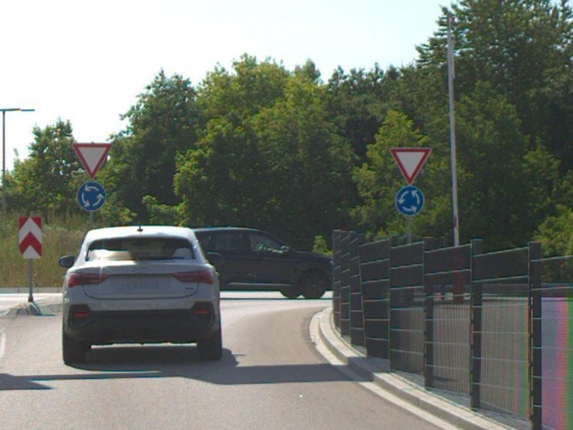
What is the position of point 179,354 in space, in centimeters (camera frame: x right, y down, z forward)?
(-127, 164, 3021)

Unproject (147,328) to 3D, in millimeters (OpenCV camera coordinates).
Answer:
(-1535, 1248, 28154)

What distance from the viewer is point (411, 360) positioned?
27.0m

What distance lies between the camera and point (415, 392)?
926 inches

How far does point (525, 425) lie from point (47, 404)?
17.2 feet

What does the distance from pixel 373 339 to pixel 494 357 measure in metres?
11.6

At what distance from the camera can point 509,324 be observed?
1971cm

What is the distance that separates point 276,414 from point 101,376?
542cm

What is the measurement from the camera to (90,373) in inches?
1070

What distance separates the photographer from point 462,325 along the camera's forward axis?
2201 cm

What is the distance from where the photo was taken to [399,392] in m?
23.4

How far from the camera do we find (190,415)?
2107 cm

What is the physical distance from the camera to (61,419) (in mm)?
20836

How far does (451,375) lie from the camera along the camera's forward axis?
22.7 m

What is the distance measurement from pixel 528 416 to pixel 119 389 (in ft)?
19.6

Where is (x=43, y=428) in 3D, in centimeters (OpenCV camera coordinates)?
(-194, 169, 2022)
